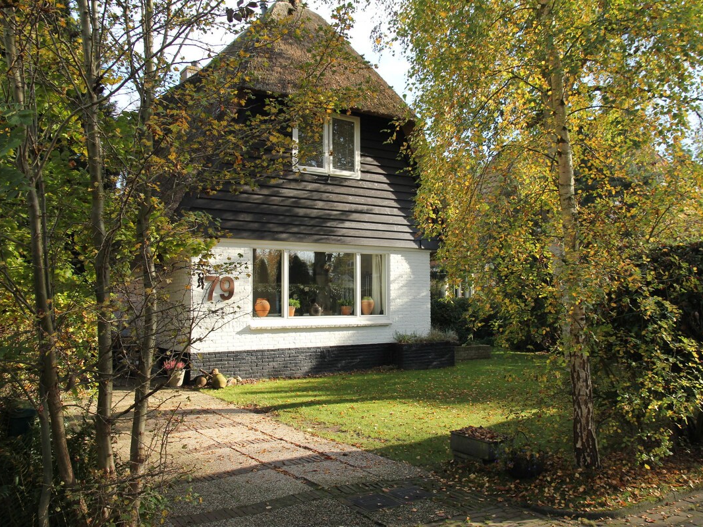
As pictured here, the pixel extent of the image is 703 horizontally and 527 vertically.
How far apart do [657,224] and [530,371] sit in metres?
1.94

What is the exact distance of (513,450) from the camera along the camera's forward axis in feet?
17.8

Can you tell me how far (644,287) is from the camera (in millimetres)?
5346

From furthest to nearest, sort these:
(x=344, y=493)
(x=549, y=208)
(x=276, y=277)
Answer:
(x=276, y=277) > (x=549, y=208) > (x=344, y=493)

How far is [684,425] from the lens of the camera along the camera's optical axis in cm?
659

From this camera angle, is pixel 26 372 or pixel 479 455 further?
pixel 479 455

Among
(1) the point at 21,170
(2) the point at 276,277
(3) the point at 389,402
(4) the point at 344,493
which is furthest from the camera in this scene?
(2) the point at 276,277

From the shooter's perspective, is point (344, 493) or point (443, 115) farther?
point (443, 115)

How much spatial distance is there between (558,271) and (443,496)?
2.39 m

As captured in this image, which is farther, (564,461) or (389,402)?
(389,402)

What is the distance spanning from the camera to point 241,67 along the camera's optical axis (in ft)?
14.3

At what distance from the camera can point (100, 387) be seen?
3.61 m

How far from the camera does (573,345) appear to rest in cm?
505

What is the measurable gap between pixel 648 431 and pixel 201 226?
4594mm

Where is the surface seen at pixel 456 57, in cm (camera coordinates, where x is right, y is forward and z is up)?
(113, 590, 222)

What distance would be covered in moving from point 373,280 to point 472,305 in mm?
8235

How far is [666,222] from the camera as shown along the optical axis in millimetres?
5470

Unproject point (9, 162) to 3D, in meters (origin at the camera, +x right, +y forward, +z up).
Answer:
(-2.04, 3.35, 0.61)

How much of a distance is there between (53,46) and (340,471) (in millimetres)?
4607

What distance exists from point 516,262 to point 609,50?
2166 mm

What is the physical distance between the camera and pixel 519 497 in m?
5.08

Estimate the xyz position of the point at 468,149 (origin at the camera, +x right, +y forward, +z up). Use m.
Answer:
(1.30, 6.07, 1.26)

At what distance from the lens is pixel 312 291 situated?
12.8m
